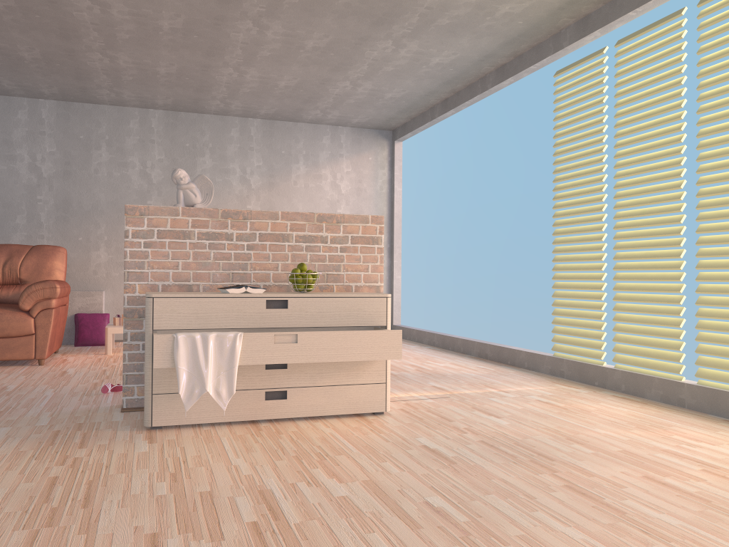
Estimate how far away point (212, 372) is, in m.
2.663
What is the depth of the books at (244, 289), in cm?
312.8
